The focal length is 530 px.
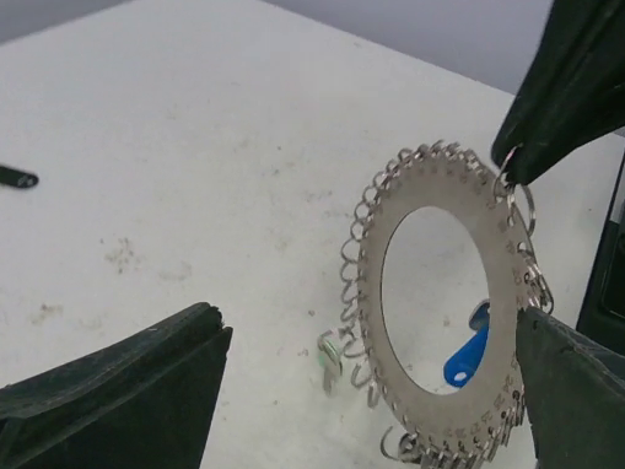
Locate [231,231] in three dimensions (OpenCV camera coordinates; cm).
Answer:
(-6.9, -0.2, 47.7)

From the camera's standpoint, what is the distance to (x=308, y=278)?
0.443m

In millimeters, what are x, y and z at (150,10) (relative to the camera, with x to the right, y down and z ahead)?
(-221, -310, 783)

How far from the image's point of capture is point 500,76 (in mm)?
767

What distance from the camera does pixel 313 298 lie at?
42.7 cm

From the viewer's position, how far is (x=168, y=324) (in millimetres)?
127

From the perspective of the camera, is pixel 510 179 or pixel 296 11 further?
pixel 296 11

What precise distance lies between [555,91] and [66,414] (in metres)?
0.170

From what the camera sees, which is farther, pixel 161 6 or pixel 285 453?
pixel 161 6

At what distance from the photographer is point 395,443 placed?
0.342 m

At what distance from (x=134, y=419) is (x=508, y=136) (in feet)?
0.495

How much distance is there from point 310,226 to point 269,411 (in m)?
0.185

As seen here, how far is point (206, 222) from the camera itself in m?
0.481

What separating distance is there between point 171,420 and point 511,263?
12.8cm

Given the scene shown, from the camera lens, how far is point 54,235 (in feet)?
1.502

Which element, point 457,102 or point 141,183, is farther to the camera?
point 457,102

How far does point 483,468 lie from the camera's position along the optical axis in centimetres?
33.2
